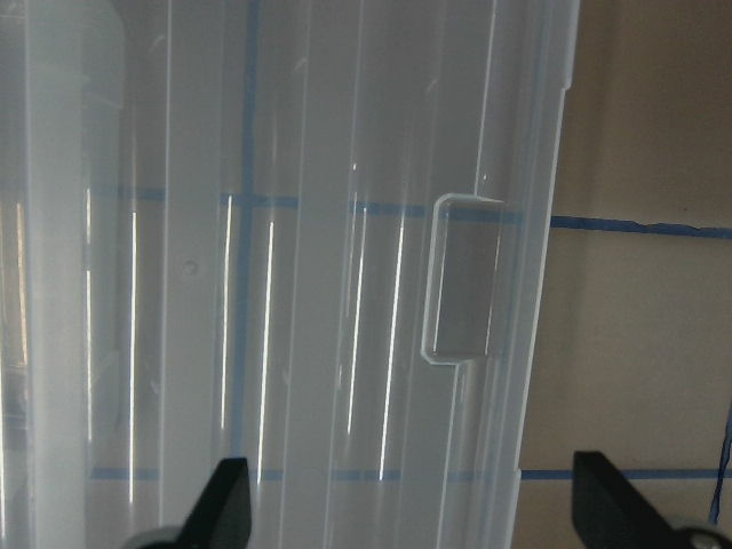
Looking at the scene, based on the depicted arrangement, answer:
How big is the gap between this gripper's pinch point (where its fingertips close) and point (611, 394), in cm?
40.8

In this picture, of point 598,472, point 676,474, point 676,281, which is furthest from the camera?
point 676,474

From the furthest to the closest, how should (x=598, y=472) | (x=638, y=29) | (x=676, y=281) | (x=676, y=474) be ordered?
1. (x=676, y=474)
2. (x=676, y=281)
3. (x=638, y=29)
4. (x=598, y=472)

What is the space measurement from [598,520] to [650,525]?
0.79 inches

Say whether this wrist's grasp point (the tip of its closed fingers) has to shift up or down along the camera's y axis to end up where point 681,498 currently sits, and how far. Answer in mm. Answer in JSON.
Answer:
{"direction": "down", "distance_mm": 167}

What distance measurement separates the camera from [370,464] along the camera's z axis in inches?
18.46

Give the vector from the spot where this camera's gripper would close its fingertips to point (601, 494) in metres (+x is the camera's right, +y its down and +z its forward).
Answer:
(0.044, -0.005, -0.033)

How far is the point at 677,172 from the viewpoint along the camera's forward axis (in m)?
0.473

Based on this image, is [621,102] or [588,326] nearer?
[621,102]

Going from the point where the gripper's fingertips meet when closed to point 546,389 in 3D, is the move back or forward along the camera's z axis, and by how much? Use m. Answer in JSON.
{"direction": "forward", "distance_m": 0.332}

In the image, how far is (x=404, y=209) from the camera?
0.441 meters

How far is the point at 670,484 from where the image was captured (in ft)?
1.726

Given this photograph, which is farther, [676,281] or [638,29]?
[676,281]

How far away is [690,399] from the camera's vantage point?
20.20 inches

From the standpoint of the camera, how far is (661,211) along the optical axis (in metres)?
0.477

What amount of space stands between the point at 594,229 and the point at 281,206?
0.274 metres

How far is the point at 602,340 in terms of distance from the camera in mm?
490

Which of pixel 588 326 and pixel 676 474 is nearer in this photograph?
pixel 588 326

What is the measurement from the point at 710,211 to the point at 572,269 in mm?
140

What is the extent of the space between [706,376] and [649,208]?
0.584ft

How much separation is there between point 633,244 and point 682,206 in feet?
0.185

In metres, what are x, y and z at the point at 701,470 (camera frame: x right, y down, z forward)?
(0.333, 0.196, 0.529)

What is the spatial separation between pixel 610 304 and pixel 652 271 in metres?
0.049

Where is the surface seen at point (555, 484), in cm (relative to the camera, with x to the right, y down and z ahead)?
(17.9, 20.1, 51.0)

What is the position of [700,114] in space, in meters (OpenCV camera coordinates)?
(0.293, -0.141, 0.467)

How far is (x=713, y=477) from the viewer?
53.1 cm

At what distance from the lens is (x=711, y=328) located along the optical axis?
503 millimetres
